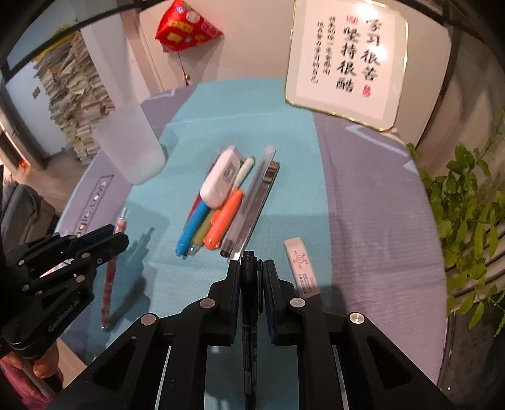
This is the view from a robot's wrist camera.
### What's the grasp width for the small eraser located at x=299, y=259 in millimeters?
Looks like 16mm.

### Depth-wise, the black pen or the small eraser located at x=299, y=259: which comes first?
Pretty sure it's the black pen.

